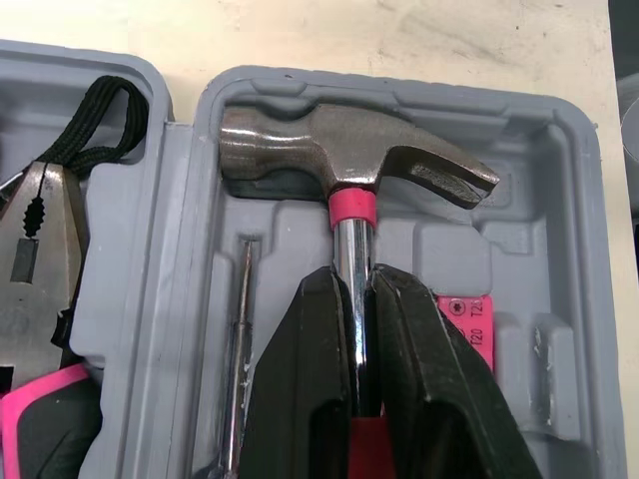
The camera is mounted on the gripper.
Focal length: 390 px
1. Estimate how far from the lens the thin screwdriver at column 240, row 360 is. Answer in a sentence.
I'd estimate 0.101 metres.
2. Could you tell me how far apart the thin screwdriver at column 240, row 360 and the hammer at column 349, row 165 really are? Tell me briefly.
roughly 0.058 metres
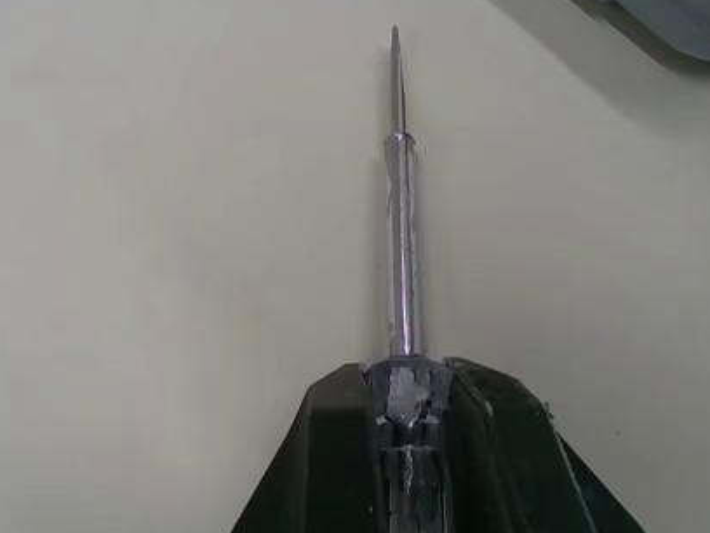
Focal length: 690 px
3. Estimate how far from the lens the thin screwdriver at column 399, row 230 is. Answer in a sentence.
I'd estimate 0.107 metres.
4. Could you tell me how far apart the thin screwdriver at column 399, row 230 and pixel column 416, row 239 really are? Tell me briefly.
roughly 0.003 metres
